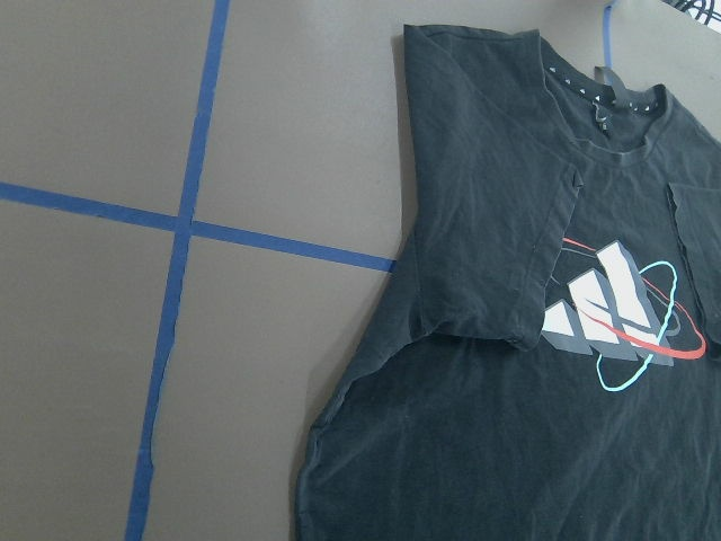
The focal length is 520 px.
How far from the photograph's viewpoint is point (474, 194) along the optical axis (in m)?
0.437

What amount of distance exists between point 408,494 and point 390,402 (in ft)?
0.200

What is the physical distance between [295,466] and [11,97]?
279 mm

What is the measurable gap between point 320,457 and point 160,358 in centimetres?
11.6

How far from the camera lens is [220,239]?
0.340 m

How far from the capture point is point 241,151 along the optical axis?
0.359 meters

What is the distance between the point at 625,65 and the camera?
0.575 metres

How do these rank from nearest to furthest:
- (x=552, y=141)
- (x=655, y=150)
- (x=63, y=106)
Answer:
1. (x=63, y=106)
2. (x=552, y=141)
3. (x=655, y=150)

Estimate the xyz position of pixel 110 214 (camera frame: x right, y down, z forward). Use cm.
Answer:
(-15.0, -3.5, 31.5)

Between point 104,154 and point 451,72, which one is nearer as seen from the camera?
point 104,154

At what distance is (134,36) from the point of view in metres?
0.346

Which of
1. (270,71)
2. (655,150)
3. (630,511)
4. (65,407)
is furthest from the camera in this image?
(655,150)

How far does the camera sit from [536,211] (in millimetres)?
464

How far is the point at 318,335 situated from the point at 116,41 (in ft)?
0.765

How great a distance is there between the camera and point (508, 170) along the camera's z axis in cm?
46.2

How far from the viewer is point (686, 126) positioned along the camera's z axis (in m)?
0.585

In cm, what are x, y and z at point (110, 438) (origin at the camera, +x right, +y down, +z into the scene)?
(-13.8, 9.1, 28.9)

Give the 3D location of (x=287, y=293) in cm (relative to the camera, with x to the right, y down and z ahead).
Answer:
(-4.9, 1.3, 35.1)

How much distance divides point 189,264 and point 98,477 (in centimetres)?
12.9

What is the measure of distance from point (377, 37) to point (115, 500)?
1.257ft

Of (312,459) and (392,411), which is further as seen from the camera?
(392,411)

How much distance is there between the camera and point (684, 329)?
0.510 metres

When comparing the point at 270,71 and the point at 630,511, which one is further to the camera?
the point at 630,511
